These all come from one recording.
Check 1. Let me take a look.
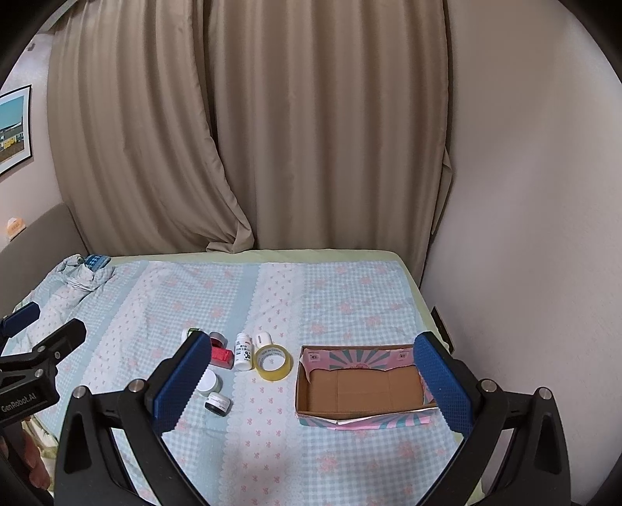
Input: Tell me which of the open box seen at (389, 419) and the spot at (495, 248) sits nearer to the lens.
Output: open box seen at (389, 419)
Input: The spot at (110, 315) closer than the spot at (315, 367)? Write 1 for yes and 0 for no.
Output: 0
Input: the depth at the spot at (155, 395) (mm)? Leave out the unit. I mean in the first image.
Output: 60
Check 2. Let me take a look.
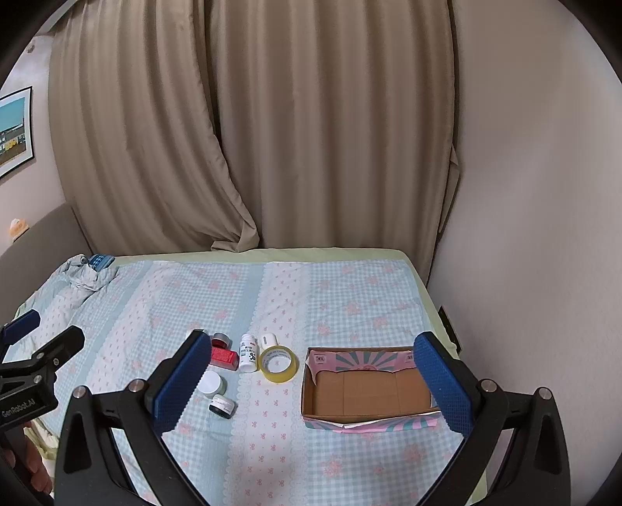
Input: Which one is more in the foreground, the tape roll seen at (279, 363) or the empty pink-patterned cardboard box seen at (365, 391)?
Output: empty pink-patterned cardboard box
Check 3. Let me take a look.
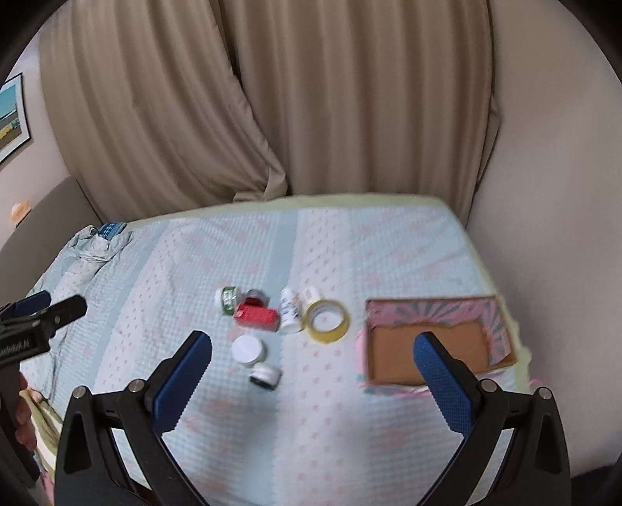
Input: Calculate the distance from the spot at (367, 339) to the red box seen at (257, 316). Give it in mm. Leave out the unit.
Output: 258
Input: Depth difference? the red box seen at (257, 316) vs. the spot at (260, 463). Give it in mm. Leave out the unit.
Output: 205
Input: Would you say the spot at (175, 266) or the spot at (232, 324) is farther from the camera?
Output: spot at (175, 266)
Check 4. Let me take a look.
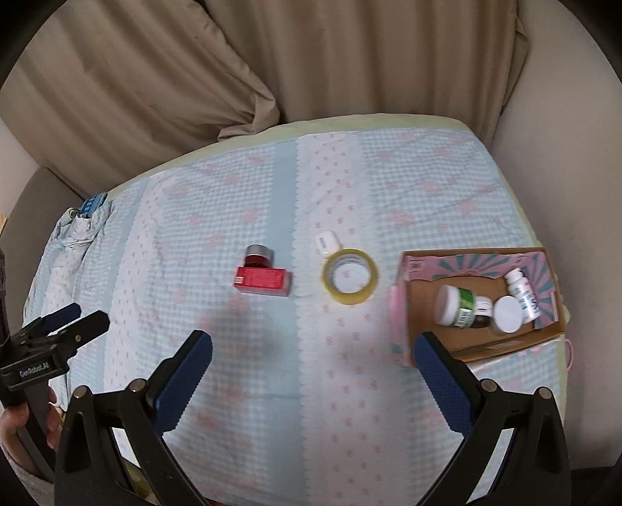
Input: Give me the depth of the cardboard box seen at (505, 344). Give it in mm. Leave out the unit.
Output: 275
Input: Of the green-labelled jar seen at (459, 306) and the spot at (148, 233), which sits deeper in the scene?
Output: spot at (148, 233)
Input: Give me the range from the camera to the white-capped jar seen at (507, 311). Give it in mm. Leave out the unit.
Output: 307
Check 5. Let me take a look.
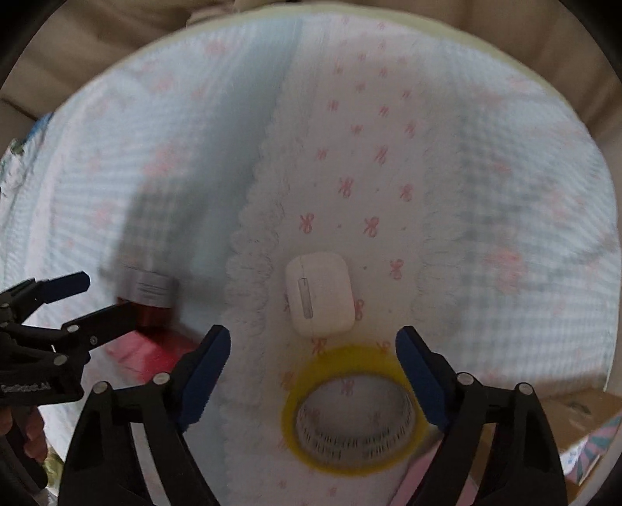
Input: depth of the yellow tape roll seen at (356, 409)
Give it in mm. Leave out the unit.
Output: 156
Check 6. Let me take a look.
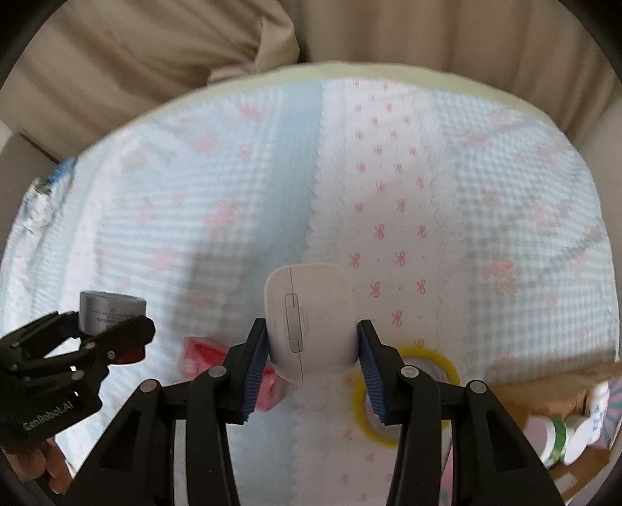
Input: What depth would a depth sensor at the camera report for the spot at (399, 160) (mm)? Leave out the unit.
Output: 271
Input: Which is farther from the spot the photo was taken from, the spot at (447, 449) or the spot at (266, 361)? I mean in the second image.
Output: spot at (266, 361)
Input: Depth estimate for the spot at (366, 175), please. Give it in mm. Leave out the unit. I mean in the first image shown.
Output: 918
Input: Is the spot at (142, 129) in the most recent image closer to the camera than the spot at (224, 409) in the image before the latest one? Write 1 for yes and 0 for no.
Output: 0
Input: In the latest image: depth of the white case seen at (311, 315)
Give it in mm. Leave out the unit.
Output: 104
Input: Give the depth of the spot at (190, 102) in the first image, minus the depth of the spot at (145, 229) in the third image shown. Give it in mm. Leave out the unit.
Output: -255
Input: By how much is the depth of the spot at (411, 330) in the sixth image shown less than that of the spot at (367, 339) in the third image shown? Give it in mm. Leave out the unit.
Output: 200
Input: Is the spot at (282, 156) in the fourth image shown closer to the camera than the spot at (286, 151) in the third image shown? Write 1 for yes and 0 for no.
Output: 1
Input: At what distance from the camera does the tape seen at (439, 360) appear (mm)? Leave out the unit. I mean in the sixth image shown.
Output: 188
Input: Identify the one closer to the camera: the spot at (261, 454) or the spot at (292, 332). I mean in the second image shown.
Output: spot at (261, 454)
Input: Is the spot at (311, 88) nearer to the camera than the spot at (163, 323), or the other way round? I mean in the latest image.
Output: spot at (163, 323)
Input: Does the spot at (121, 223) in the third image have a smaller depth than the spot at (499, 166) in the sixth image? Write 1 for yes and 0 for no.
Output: 0
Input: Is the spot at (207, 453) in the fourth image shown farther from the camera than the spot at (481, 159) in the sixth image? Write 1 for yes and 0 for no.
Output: 1
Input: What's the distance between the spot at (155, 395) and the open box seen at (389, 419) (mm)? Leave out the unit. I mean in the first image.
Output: 495
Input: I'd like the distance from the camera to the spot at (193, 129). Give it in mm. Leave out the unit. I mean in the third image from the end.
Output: 742
